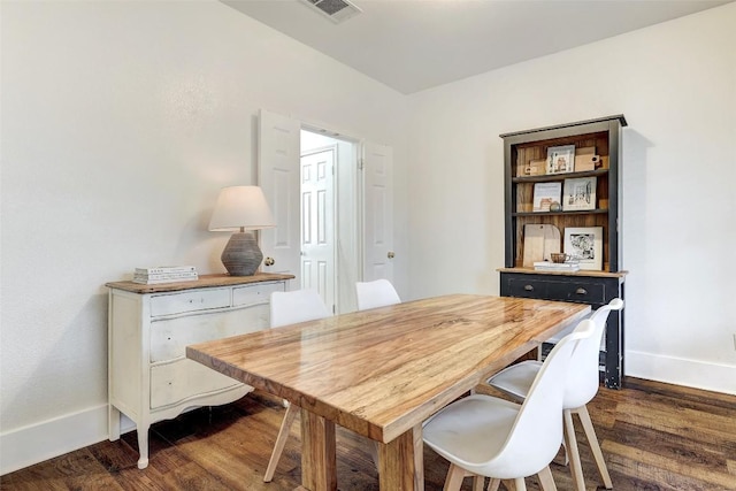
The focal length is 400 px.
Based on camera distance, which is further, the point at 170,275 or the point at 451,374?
the point at 170,275

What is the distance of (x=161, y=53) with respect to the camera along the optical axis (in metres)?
2.41

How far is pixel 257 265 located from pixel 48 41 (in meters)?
1.55

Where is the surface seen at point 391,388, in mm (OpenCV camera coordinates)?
(56, 338, 945)

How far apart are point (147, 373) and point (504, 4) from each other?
3.12 m

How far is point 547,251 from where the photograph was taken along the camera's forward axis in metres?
3.43

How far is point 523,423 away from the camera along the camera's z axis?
0.98 m

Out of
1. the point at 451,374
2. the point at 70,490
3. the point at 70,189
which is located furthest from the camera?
the point at 70,189

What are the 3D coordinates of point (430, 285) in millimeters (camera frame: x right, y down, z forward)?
(666, 428, 4234)

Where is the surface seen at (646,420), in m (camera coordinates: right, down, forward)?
(1.62, 1.01, 2.31)

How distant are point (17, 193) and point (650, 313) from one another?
4.09 meters

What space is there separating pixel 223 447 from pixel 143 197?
4.84 ft

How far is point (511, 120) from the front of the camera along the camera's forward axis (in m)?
3.70

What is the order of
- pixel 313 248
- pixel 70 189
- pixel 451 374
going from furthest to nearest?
pixel 313 248, pixel 70 189, pixel 451 374

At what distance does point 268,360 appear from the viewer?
116cm

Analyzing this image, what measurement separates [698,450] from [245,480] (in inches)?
86.3

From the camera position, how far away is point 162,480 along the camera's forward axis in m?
1.78

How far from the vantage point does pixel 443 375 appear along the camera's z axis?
1022mm

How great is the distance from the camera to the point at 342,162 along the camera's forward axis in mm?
4062

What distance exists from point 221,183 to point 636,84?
10.5 feet

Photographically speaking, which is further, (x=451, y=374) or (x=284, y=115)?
(x=284, y=115)

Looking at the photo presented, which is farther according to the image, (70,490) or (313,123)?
(313,123)

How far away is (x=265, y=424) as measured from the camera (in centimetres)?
230
